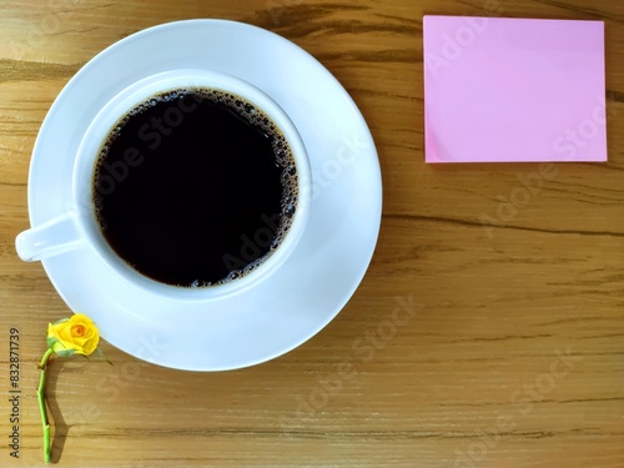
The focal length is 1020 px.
Looking at the picture, what's the actual width of the white saucer near (321, 237)?
Approximately 14.5 centimeters
Planning a pinch grasp: is the black coffee near (194, 186) narrower than the 14 centimeters finger gap? (Y/N)
Y
how wide would u say the cup handle near (49, 238) is
Approximately 1.3 centimeters
Tell me how wide the pink sticky note near (513, 90) is.
Approximately 7.9 centimeters
Judging by the image, how wide do you think the white coffee cup near (82, 189) is?
Approximately 8.8 centimeters
